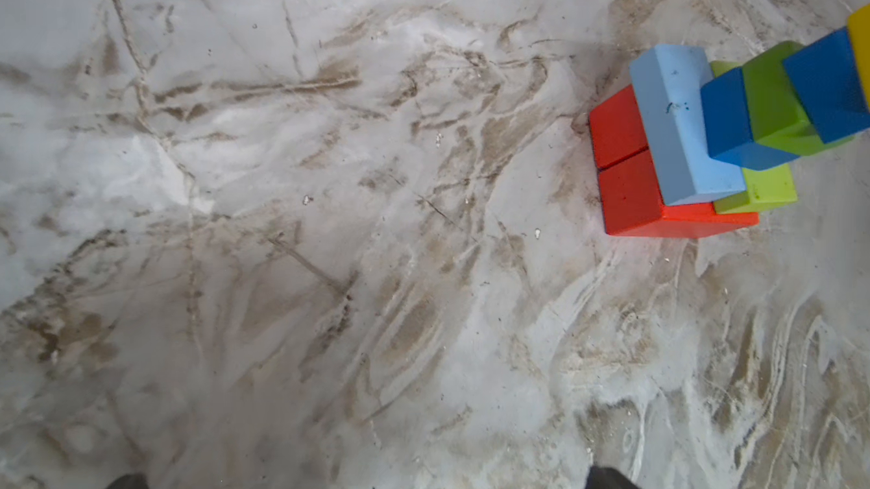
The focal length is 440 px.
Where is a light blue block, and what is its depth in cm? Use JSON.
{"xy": [671, 71], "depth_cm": 17.9}
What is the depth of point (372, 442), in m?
0.157
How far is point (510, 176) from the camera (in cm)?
19.8
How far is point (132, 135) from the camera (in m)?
0.151
